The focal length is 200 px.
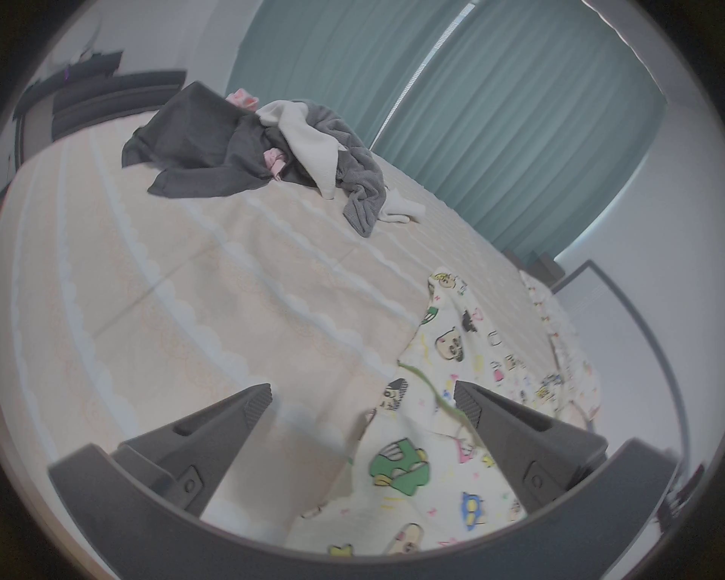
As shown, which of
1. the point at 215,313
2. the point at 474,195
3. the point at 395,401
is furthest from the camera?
the point at 474,195

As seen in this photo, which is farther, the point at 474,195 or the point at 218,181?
the point at 474,195

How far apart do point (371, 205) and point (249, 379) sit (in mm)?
308

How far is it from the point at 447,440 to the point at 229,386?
17.8cm

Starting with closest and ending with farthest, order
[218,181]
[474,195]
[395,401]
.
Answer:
[395,401] → [218,181] → [474,195]

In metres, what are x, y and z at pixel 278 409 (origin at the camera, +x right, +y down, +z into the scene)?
(-0.055, 0.079, 0.111)

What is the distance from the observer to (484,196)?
3.793 feet

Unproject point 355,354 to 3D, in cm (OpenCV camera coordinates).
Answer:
(-0.5, 5.7, 16.8)

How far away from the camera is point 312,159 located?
28.4 cm

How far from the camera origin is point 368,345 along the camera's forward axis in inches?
7.08

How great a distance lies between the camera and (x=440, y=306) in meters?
0.257

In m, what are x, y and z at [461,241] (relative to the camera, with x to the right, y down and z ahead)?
(0.353, -0.170, 0.630)

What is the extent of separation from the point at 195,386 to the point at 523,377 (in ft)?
1.559

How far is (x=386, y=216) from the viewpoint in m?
0.387

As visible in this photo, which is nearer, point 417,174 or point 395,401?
point 395,401

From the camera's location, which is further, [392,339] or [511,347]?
[511,347]

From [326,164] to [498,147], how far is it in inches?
53.62

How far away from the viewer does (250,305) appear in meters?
0.146

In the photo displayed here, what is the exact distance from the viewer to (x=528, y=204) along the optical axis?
106.5 cm

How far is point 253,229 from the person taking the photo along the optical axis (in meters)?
0.199

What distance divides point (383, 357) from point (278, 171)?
1.070ft

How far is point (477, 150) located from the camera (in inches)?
39.42

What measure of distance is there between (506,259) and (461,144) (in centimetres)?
80.4
